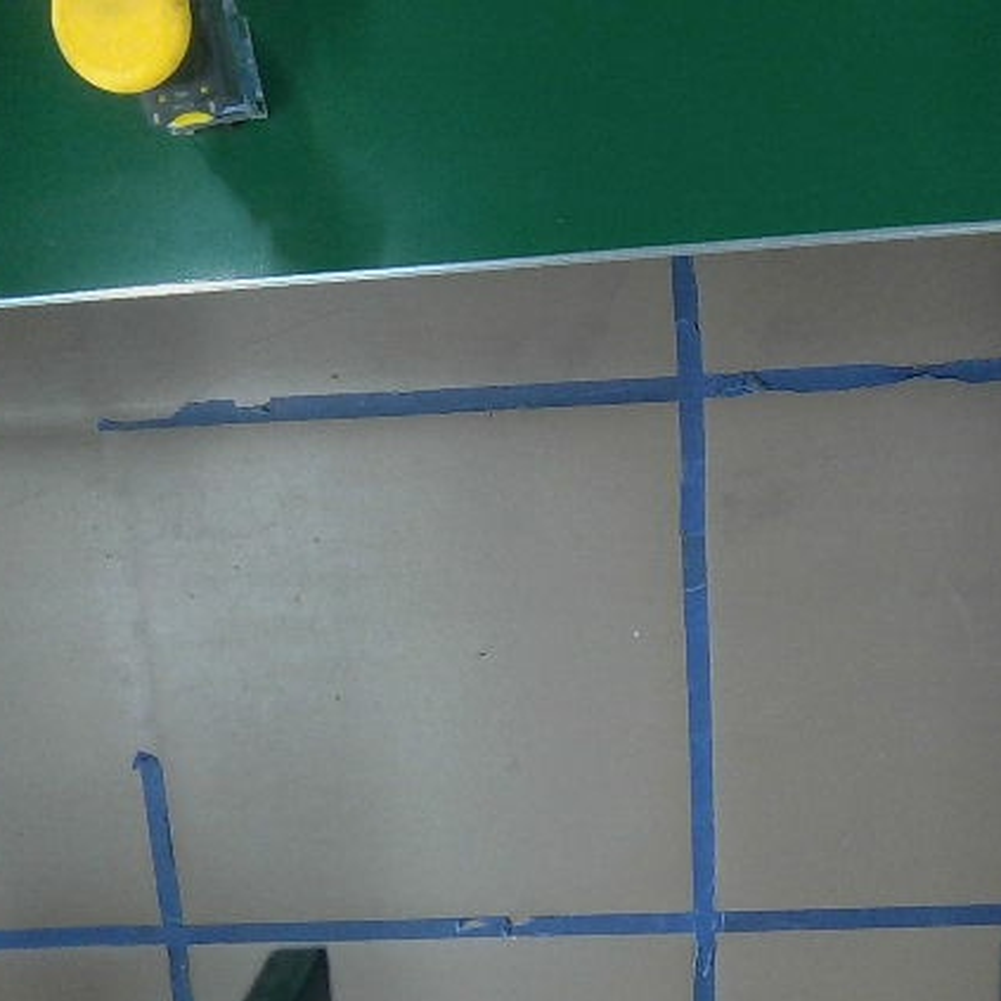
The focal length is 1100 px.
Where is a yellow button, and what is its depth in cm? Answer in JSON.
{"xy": [124, 46], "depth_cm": 32.6}
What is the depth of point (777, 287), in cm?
44.2
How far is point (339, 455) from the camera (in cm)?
46.3
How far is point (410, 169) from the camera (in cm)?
36.9
